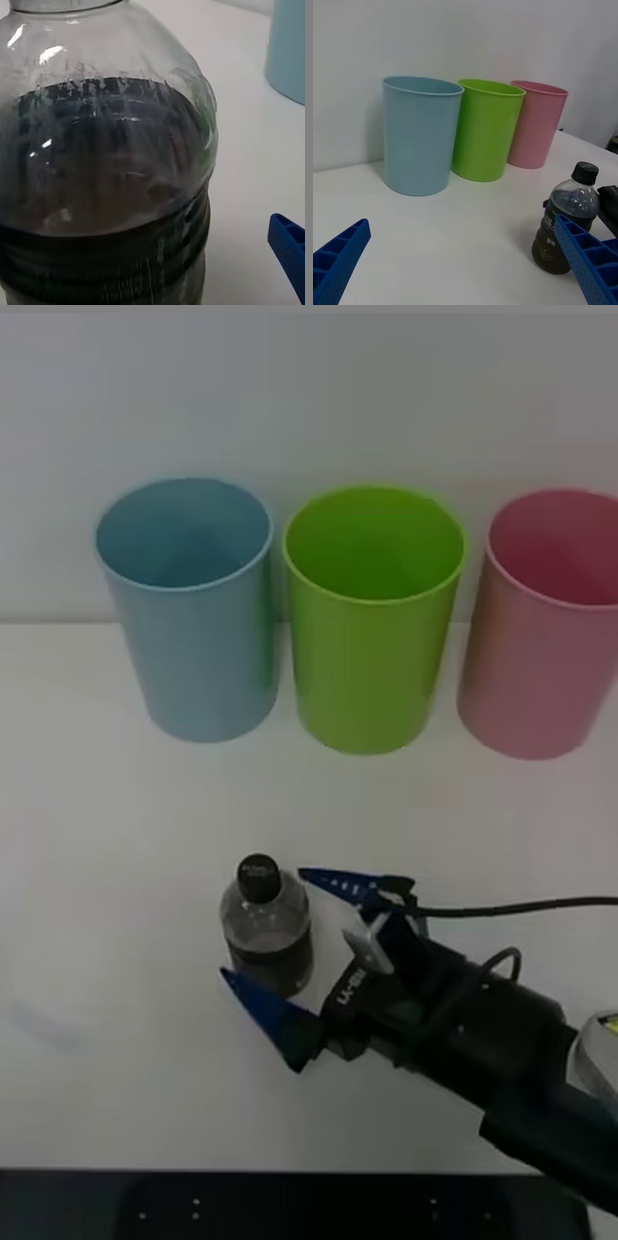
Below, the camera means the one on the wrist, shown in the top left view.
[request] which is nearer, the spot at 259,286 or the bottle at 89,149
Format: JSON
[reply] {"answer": "bottle at 89,149"}
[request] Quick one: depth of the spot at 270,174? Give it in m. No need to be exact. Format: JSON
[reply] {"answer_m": 0.27}
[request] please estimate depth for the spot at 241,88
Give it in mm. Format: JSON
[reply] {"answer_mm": 369}
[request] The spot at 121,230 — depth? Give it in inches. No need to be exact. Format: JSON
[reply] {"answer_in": 3}
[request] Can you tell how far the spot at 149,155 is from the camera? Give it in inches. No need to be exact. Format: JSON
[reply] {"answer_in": 3}
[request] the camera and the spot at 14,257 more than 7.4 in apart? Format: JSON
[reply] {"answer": false}
